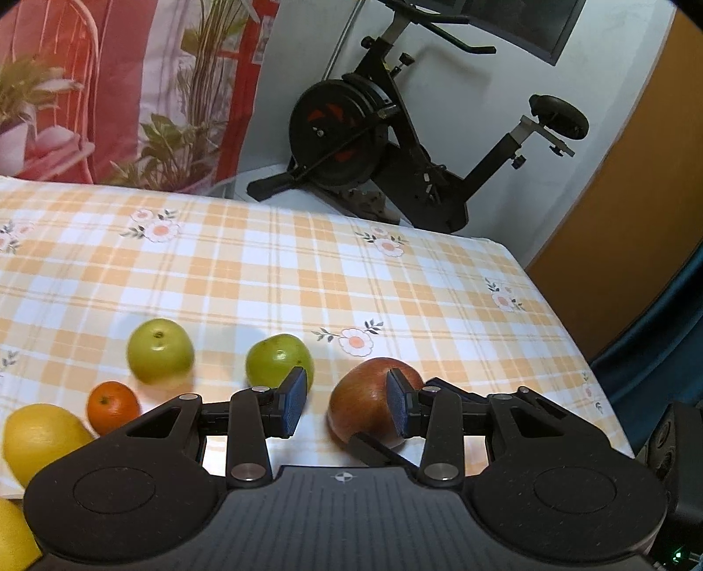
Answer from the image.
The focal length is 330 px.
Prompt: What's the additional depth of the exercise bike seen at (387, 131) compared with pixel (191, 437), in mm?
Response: 1027

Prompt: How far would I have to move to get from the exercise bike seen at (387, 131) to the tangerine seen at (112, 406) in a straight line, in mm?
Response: 1207

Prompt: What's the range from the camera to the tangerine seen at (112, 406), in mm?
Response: 148

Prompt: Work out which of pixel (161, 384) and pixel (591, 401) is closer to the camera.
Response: pixel (161, 384)

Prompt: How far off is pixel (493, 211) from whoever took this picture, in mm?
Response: 1233

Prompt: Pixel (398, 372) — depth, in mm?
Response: 139

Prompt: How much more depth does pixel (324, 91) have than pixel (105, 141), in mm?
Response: 646

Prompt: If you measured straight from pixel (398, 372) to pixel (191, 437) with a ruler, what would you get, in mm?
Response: 90

